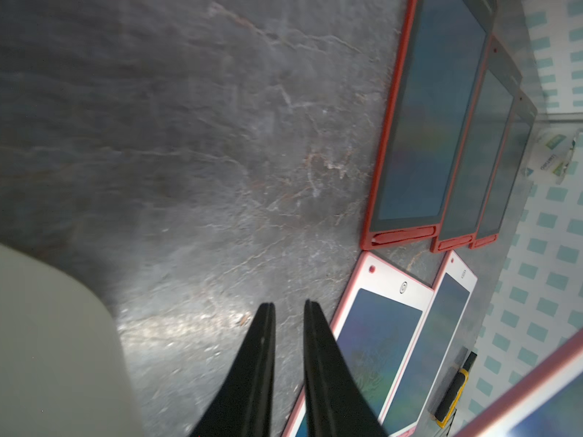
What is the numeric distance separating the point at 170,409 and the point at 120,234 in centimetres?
8.8

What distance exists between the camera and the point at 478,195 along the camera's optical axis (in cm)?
36.0

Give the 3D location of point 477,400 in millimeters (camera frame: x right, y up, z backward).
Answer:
(474, -434, -650)

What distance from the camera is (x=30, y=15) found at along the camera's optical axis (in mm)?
70

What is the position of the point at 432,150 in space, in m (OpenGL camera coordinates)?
(0.138, 0.063, -0.245)

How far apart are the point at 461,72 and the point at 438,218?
143 millimetres

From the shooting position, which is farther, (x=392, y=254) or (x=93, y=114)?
(x=392, y=254)

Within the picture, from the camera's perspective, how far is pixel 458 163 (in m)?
0.293

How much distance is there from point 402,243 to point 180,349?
0.674 feet

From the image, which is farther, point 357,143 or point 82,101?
point 357,143

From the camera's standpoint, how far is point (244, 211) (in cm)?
12.8

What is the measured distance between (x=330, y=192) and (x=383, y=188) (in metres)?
0.061

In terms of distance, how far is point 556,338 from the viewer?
0.576m

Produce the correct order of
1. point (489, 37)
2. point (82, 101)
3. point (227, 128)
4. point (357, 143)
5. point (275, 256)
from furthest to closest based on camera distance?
point (489, 37), point (357, 143), point (275, 256), point (227, 128), point (82, 101)

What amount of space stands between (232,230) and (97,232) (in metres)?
0.056

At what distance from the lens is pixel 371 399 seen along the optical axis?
0.265 m

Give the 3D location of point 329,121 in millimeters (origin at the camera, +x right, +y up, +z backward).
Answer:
(24, 58, -156)

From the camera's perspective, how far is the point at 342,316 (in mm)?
201

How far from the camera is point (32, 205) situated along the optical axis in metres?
0.077

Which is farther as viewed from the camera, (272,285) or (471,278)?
(471,278)

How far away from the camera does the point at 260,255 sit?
0.140 metres

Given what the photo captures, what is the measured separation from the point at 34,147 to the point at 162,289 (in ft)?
0.218

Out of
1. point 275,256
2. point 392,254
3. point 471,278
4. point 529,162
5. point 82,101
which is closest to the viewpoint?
point 82,101
